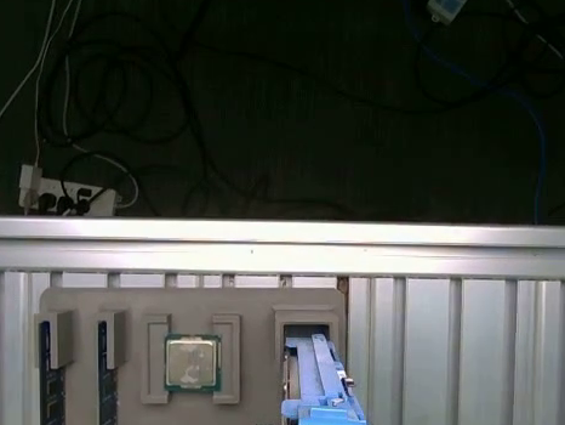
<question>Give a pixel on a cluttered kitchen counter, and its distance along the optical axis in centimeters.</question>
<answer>No cluttered kitchen counter in view, so I can't say.</answer>
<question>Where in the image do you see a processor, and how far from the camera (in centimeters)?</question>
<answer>x=193, y=364, 31 cm</answer>
